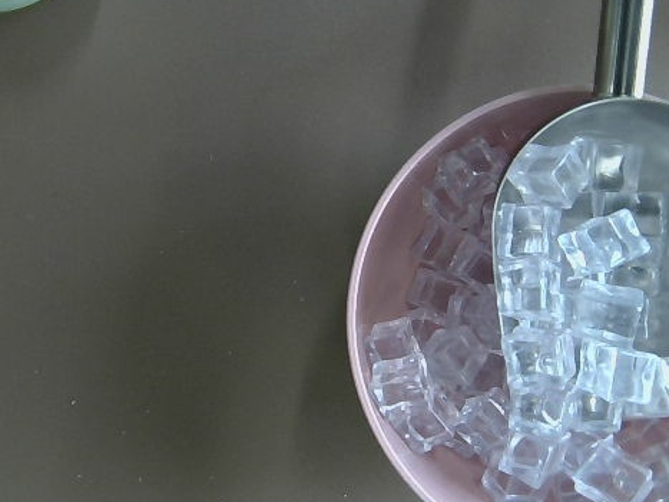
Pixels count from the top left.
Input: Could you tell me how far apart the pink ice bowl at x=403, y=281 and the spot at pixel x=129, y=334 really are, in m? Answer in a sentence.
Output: The distance separating the pink ice bowl at x=403, y=281 and the spot at pixel x=129, y=334 is roughly 0.150 meters.
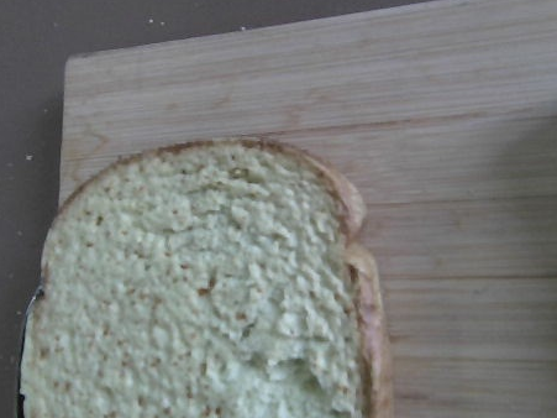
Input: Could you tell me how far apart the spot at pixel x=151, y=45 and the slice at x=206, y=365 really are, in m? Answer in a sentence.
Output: The distance separating the spot at pixel x=151, y=45 and the slice at x=206, y=365 is roughly 0.122 meters.
